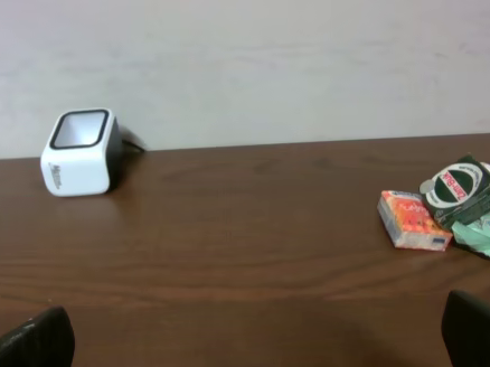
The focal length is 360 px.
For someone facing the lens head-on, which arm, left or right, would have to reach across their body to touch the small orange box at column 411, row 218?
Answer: right
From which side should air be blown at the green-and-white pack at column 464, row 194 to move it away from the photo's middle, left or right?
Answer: left
